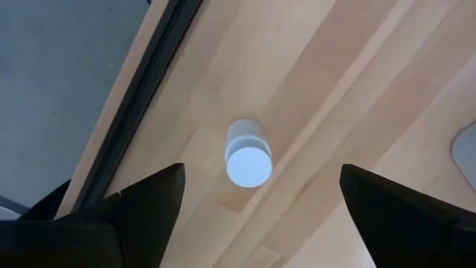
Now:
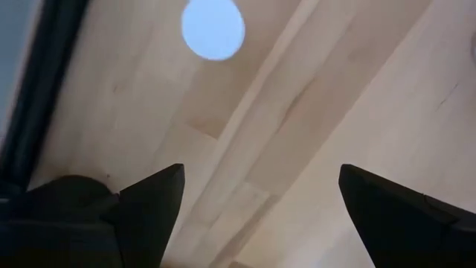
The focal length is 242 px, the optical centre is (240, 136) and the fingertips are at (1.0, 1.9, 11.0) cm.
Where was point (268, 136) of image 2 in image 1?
[281, 212]
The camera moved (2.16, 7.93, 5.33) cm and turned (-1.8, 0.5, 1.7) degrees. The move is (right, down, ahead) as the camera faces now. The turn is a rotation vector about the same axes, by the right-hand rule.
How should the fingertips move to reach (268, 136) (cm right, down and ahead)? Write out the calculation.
Same point in image 1: (281, 212)
Lens distortion: small
Without the rotation = (281, 212) rotated by (1.8, -0.5, -1.7) degrees = (281, 202)
Shift in y = 202 - 136 = 66 px
Pixels from centre = 202 - 136 = 66 px
Depth = (focal length * move down - pixels from centre * move ahead) / shift = (242 * 7.93 - 66 * 5.33) / 66 = (1919.06 - 351.78) / 66 = 1567.28 / 66 = 23.7 cm
Right of the camera = (x - centre x) * depth / focal length = (268 - 240) * 23.7 / 242 = 2.7 cm
Down from the camera = (y - centre y) * depth / focal length = (136 - 136) * 23.7 / 242 = 0.0 cm
Offset = (right, down, depth) - fingertips = (2.7, 0.0, 23.7) - (1.0, 1.9, 11.0) = (1.7, -1.9, 12.7) cm
Would closing now pinch that exact spot? no
